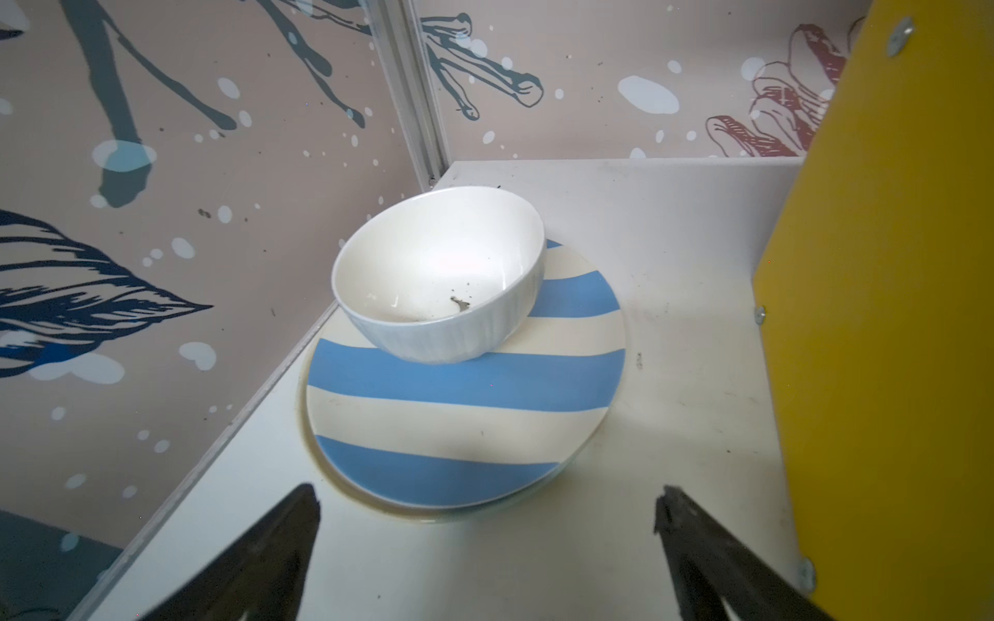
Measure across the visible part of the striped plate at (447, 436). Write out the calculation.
True span ≈ 18.4 cm
Edge pixels: (315, 438), (624, 337)
Span in pixels = sqrt((624 - 315)^2 + (438 - 337)^2) = 325 px
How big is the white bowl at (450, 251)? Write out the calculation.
True span ≈ 11.0 cm
Edge pixels: (352, 322), (543, 227)
Span in pixels = sqrt((543 - 352)^2 + (322 - 227)^2) = 213 px
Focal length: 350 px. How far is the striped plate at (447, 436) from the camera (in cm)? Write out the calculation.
Depth = focal length * true span / span in pixels = 350 * 18.4 / 325 = 19.8 cm
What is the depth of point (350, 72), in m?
0.369
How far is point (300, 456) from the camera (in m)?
0.211
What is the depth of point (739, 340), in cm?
21.0
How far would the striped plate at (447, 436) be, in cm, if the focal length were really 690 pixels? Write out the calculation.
Depth = focal length * true span / span in pixels = 690 * 18.4 / 325 = 39.1 cm
